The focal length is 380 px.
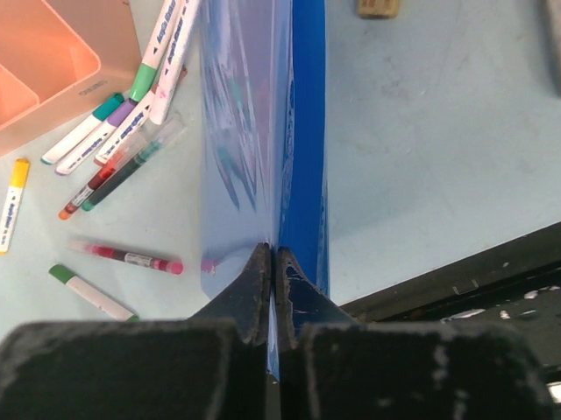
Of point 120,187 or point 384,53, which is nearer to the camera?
point 384,53

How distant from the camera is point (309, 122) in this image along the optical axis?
0.442 feet

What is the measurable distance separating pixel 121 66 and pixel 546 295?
32.0 centimetres

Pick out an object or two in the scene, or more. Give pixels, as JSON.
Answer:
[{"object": "blue folder", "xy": [258, 131]}]

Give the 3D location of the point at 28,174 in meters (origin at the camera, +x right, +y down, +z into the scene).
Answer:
(-0.271, -0.038, 0.401)

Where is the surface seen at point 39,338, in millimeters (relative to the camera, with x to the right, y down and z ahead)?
(-22, 12, 34)

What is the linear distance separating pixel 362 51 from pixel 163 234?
0.691 feet

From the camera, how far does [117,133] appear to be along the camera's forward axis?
31.8 centimetres

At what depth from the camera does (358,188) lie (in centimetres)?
23.8

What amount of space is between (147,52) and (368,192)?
202 millimetres

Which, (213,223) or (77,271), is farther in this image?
(77,271)

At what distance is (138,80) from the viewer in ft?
0.98

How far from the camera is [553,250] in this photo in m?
0.20

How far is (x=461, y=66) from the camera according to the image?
0.20m

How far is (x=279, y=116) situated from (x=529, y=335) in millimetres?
182

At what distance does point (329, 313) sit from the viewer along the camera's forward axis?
0.08 meters

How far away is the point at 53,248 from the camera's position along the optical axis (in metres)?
0.39

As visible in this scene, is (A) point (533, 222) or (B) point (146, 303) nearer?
(A) point (533, 222)
